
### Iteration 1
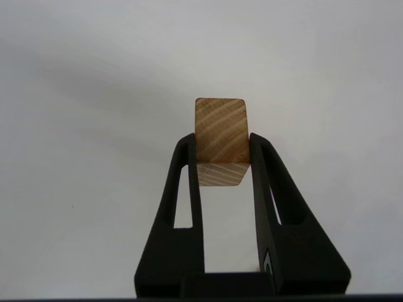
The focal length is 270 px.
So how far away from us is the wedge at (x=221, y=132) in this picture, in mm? 125 millimetres

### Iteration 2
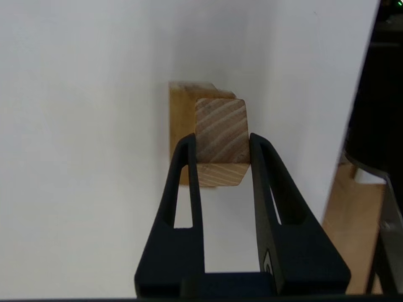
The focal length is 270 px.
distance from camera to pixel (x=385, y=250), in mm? 290 millimetres
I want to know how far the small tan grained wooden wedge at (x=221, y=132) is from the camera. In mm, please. 121 millimetres
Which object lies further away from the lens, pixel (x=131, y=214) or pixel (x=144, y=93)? pixel (x=131, y=214)
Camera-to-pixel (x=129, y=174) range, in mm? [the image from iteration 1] 290 millimetres
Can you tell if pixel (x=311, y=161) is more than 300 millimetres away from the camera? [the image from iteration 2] no
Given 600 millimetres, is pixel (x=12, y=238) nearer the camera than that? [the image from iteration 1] yes
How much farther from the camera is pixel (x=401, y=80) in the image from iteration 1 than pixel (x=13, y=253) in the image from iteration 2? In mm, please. 84 millimetres
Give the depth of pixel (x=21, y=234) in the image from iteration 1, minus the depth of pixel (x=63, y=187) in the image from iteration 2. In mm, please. 85 millimetres
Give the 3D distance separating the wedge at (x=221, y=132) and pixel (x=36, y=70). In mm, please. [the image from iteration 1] 209 millimetres
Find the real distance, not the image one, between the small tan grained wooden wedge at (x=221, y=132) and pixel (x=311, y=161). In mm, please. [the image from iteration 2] 132 millimetres
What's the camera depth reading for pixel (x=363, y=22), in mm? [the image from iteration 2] 183 millimetres
